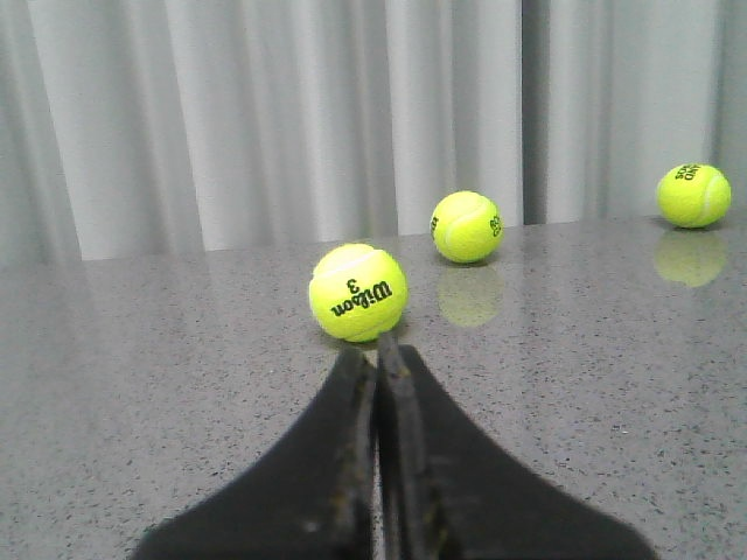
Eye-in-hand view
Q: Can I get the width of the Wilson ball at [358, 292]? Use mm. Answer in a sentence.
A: I'd estimate 66 mm.
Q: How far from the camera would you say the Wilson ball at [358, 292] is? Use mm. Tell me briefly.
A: Roughly 371 mm from the viewpoint.
